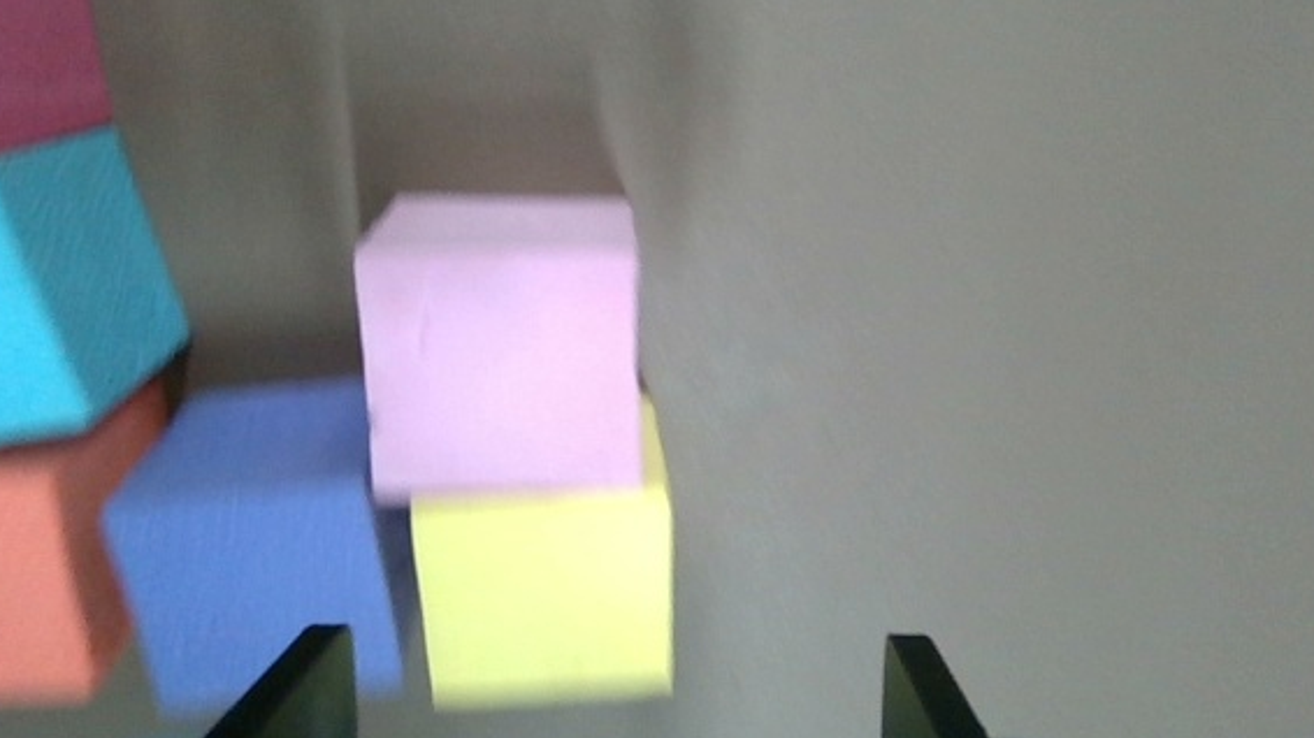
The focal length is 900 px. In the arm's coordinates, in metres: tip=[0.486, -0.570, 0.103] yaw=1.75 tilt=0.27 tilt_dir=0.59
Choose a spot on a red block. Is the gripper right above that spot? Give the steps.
Red block: at (29, 620)
Where the gripper would land: (608, 523)
Gap right in the image ≈ -0.134 m
Gap up in the image ≈ -0.012 m
Image right, in the arm's axes = (cos(yaw), sin(yaw)) = (cos(1.75), sin(1.75)) = (-0.178, 0.984)
Image up, in the arm's axes = (-sin(yaw), cos(yaw)) = (-0.984, -0.178)
Move = gap right × image right + gap up × image up = -0.134 × (-0.178, 0.984) + (-0.012) × (-0.984, -0.178) = (0.036, -0.130) m
New position = tip + move = (0.486, -0.570) + (0.036, -0.130) = (0.522, -0.700) m
Distance to move = √(0.036² + (-0.130)²) = 0.135 m
Lined up (within 0.02 m)? 0.135 ≥ 0.02, so no
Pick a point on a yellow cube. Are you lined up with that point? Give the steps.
Yellow cube: at (544, 585)
Where the gripper would land: (608, 523)
Gap right in the image ≈ -0.017 m
Gap up in the image ≈ -0.016 m
Image right, in the arm's axes = (cos(yaw), sin(yaw)) = (cos(1.75), sin(1.75)) = (-0.178, 0.984)
Image up, in the arm's axes = (-sin(yaw), cos(yaw)) = (-0.984, -0.178)
Move = gap right × image right + gap up × image up = -0.017 × (-0.178, 0.984) + (-0.016) × (-0.984, -0.178) = (0.019, -0.014) m
New position = tip + move = (0.486, -0.570) + (0.019, -0.014) = (0.505, -0.584) m
Distance to move = √(0.019² + (-0.014)²) = 0.024 m
Lined up (within 0.02 m)? 0.024 ≥ 0.02, so no
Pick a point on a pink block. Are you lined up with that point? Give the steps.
Pink block: at (497, 300)
Where the gripper would land: (608, 523)
Gap right in the image ≈ -0.021 m
Gap up in the image ≈ 0.058 m
Image right, in the arm's axes = (cos(yaw), sin(yaw)) = (cos(1.75), sin(1.75)) = (-0.178, 0.984)
Image up, in the arm's axes = (-sin(yaw), cos(yaw)) = (-0.984, -0.178)
Move = gap right × image right + gap up × image up = -0.021 × (-0.178, 0.984) + 0.058 × (-0.984, -0.178) = (-0.053, -0.031) m
New position = tip + move = (0.486, -0.570) + (-0.053, -0.031) = (0.433, -0.601) m
Distance to move = √((-0.053)² + (-0.031)²) = 0.061 m
Lined up (within 0.02 m)? 0.061 ≥ 0.02, so no
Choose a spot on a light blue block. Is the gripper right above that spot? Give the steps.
Light blue block: at (54, 305)
Where the gripper would land: (608, 523)
Gap right in the image ≈ -0.116 m
Gap up in the image ≈ 0.060 m
Image right, in the arm's axes = (cos(yaw), sin(yaw)) = (cos(1.75), sin(1.75)) = (-0.178, 0.984)
Image up, in the arm's axes = (-sin(yaw), cos(yaw)) = (-0.984, -0.178)
Move = gap right × image right + gap up × image up = -0.116 × (-0.178, 0.984) + 0.060 × (-0.984, -0.178) = (-0.038, -0.125) m
New position = tip + move = (0.486, -0.570) + (-0.038, -0.125) = (0.448, -0.695) m
Distance to move = √((-0.038)² + (-0.125)²) = 0.131 m
Lined up (within 0.02 m)? 0.131 ≥ 0.02, so no
